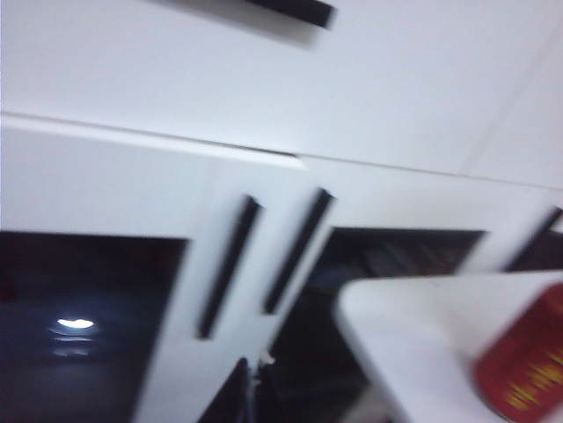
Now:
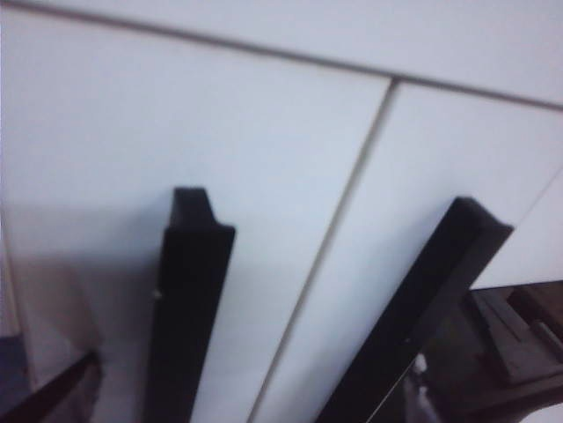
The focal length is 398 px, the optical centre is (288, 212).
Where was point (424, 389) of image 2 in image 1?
on the gripper
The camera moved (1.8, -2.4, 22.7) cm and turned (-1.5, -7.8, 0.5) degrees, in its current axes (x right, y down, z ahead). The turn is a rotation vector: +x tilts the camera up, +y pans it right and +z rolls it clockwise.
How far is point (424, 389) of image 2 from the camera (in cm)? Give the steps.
Same point in image 1: it moves with the camera, so can't triangulate
Depth by eye ≈ 9.3 cm
